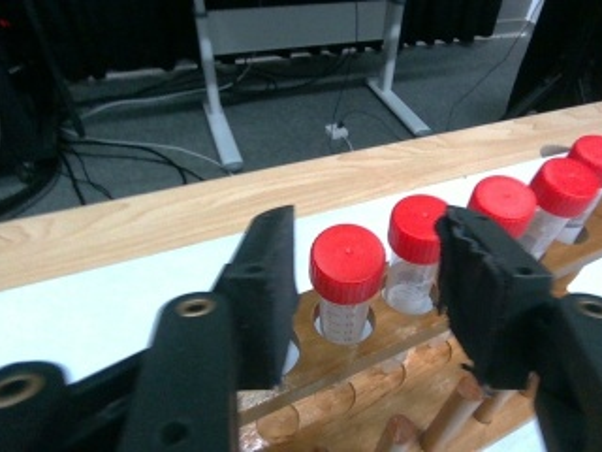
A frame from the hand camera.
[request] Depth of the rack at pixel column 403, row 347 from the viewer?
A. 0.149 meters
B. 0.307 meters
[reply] A
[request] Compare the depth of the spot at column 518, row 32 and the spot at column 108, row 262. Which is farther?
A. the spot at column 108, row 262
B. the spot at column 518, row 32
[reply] B
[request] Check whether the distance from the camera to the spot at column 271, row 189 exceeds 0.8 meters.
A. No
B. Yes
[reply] A
